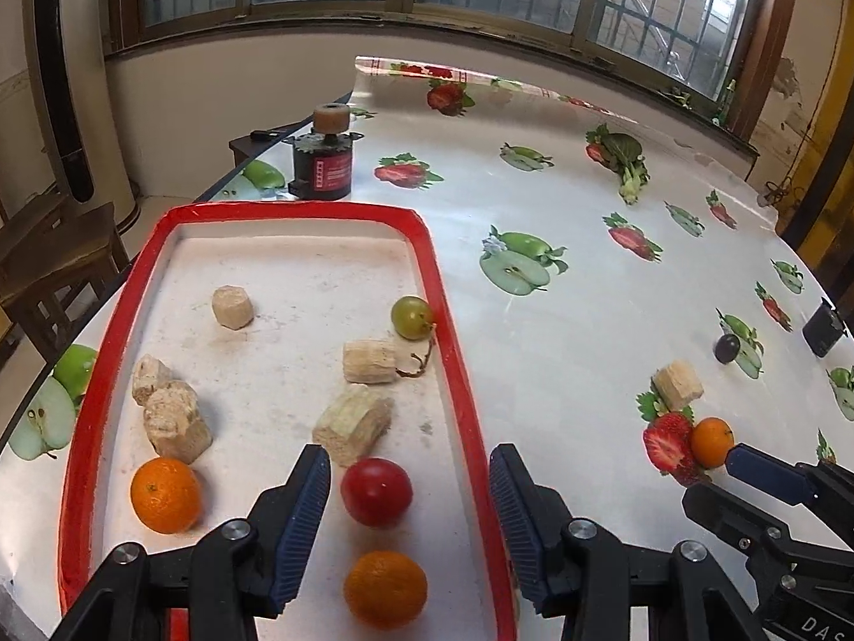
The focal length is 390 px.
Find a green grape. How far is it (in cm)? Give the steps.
Position in the image: (412, 318)
Opposite edges: (412, 295), (412, 340)
Size in the image = 340 − 295 = 45 px
Actual size ≈ 2.7 cm
Distance from the camera = focal length × actual size / size in the image = 390 × 2.7 / 45 = 23.4 cm
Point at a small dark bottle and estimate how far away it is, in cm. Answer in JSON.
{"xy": [324, 154], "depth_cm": 31.2}
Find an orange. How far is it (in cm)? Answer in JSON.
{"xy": [383, 586], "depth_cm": 13.3}
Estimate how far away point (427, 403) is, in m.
0.22
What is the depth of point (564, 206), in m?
0.40
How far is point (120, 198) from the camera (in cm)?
142.3
